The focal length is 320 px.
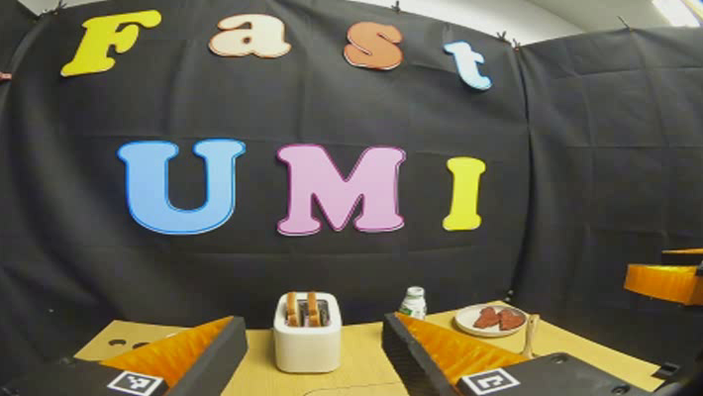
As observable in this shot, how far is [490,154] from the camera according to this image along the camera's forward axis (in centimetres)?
92.6

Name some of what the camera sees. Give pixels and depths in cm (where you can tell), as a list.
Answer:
- small bottle (414, 303): 65.4 cm
- plate (492, 319): 69.4 cm
- white toaster (308, 331)

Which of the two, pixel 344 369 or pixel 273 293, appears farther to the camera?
pixel 273 293

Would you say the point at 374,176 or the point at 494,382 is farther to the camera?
the point at 374,176

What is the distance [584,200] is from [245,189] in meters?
1.049

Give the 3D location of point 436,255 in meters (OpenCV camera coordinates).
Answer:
(0.247, 0.189, 0.877)

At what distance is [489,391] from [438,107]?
0.898 metres

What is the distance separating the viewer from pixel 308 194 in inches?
29.23

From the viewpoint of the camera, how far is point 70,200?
1.822 ft

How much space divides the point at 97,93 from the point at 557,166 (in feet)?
4.657

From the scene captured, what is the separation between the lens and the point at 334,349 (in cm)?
51.7

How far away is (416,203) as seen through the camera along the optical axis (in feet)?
2.776

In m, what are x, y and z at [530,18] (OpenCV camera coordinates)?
(0.861, -0.916, 1.055)

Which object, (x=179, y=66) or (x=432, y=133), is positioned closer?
(x=179, y=66)

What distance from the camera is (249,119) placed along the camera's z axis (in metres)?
0.703

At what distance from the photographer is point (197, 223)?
2.230 feet

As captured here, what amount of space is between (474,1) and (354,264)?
3.903ft

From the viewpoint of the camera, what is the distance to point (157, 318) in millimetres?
643
